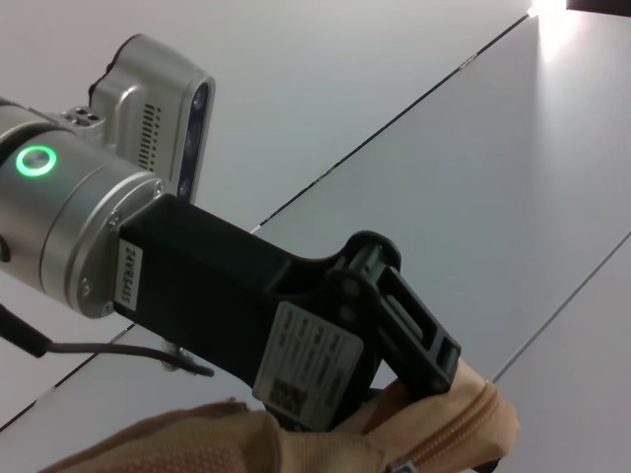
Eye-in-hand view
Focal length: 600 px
depth reading for the spot at (x=259, y=332)	19.4 centimetres.
distant one of the spot at (x=499, y=62), the spot at (x=159, y=387)	The spot at (x=499, y=62).
the spot at (x=235, y=269) depth value	18.9 centimetres.
farther item, the spot at (x=322, y=361) vs the spot at (x=597, y=422)	The spot at (x=597, y=422).
depth of the spot at (x=265, y=206)	91.0 centimetres.
